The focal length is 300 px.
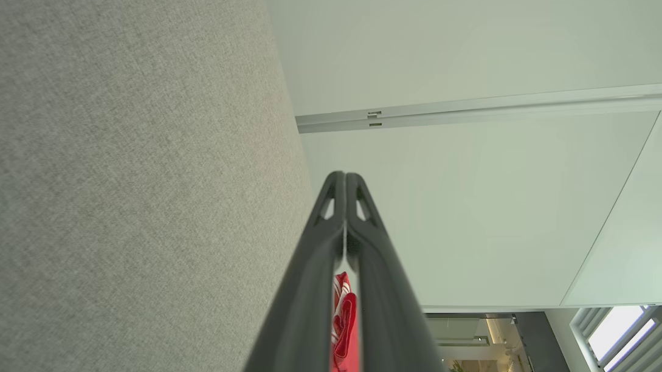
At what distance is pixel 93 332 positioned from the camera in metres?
0.143

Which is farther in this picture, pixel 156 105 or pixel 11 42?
pixel 156 105

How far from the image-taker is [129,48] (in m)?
0.151

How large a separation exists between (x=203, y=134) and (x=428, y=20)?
1.975 feet

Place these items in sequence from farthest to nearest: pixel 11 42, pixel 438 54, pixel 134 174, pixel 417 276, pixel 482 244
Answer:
pixel 417 276 → pixel 482 244 → pixel 438 54 → pixel 134 174 → pixel 11 42

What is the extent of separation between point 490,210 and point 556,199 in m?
0.197

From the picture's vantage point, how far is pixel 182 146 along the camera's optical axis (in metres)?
0.191

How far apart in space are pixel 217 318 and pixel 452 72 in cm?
69.7

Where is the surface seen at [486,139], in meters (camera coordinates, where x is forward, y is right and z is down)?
(0.803, 0.428, -0.128)

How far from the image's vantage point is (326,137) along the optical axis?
2.786ft

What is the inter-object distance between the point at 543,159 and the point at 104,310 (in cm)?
100.2

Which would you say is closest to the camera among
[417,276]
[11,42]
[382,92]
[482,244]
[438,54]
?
[11,42]

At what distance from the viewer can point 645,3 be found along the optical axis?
563 mm

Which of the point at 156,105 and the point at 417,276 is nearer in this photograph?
the point at 156,105

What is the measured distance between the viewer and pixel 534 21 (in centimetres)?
59.7

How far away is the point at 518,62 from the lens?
0.657 m

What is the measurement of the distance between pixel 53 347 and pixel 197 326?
0.094m

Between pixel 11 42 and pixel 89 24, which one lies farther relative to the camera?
pixel 89 24

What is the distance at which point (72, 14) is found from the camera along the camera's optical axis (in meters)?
0.122

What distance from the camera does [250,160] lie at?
0.920 ft

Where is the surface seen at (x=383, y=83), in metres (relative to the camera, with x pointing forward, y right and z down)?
(0.721, 0.132, -0.255)

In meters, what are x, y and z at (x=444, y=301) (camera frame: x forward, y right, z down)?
(1.346, 0.508, 0.512)

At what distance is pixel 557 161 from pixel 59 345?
105.4 cm
